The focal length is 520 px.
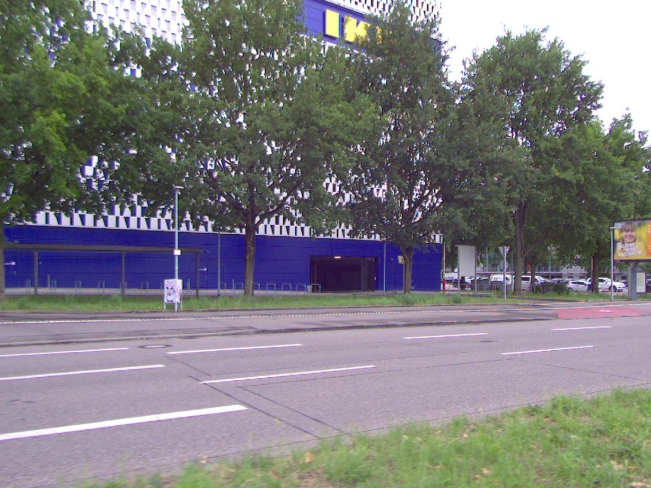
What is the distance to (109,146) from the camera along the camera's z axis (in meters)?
21.7

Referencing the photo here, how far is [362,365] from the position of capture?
824 cm

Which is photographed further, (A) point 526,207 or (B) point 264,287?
(A) point 526,207

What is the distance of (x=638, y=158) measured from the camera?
144 ft

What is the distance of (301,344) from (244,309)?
9.20 metres

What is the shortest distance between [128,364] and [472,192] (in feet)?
78.4

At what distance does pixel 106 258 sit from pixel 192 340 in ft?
84.8

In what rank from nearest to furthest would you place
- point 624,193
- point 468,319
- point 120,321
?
point 120,321
point 468,319
point 624,193

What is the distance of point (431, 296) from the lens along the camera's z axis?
27.1 metres

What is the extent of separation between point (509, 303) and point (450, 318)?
29.3ft

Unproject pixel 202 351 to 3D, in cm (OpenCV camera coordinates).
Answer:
(-236, 198, 986)

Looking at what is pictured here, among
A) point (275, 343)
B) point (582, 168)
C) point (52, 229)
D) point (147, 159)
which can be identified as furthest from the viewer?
point (582, 168)

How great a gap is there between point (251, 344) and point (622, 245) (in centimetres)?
3357

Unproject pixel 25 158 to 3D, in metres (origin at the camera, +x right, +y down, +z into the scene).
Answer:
(-11.83, -3.21, 20.49)

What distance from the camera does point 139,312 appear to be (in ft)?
58.3

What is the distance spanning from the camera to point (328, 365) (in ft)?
26.9

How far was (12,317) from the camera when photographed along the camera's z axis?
600 inches

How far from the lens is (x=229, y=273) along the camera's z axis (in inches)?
1576

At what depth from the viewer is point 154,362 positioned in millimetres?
8433

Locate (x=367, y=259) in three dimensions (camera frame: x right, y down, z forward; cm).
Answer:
(445, 164, 5637)

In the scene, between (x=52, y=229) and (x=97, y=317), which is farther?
(x=52, y=229)

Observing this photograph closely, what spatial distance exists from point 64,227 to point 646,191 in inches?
1720

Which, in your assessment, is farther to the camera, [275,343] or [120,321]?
[120,321]
